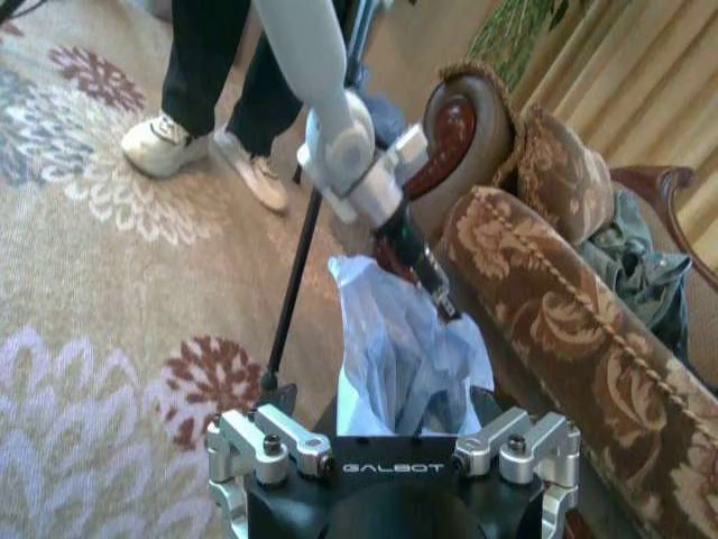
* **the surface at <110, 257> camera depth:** 652 mm
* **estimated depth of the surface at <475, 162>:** 1116 mm
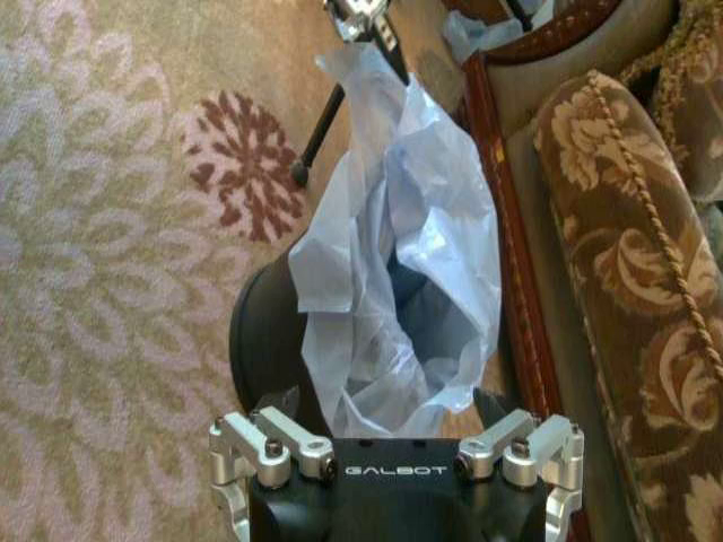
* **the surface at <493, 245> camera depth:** 435 mm
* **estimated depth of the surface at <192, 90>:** 582 mm
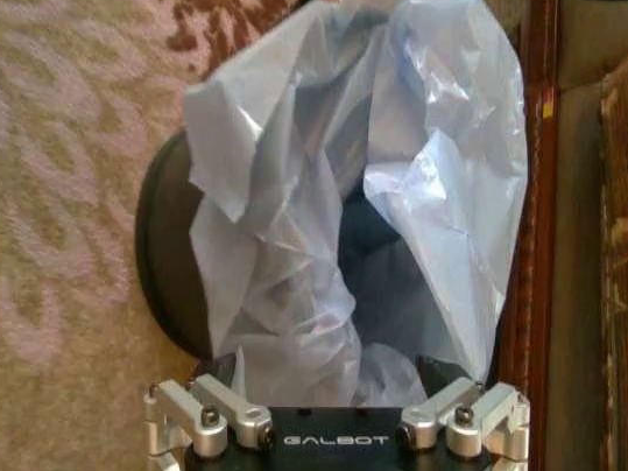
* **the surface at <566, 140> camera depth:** 789 mm
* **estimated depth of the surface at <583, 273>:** 683 mm
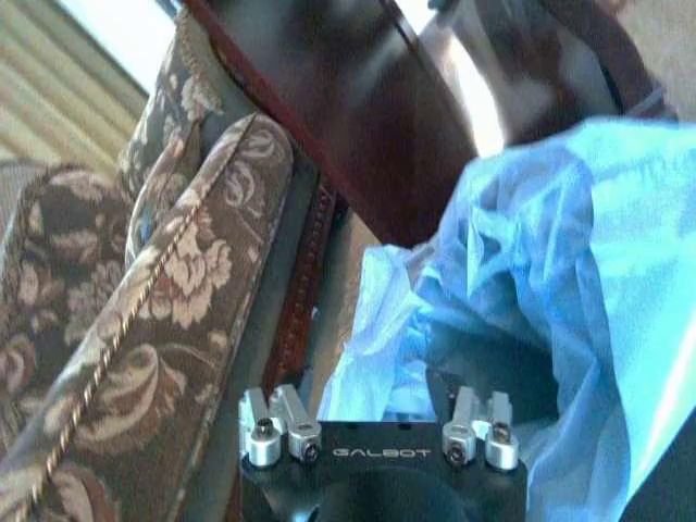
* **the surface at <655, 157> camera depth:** 192 mm
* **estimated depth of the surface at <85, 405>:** 496 mm
